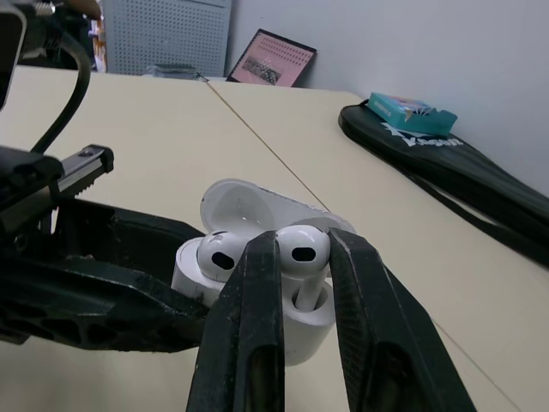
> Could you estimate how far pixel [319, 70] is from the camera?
37.3 in
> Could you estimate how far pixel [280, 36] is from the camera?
42.7 in
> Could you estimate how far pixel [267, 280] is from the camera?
2.8 in
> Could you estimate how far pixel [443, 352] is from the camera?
2.4 in
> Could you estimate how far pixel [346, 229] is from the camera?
4.1 in
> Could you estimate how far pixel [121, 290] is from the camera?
3.5 in
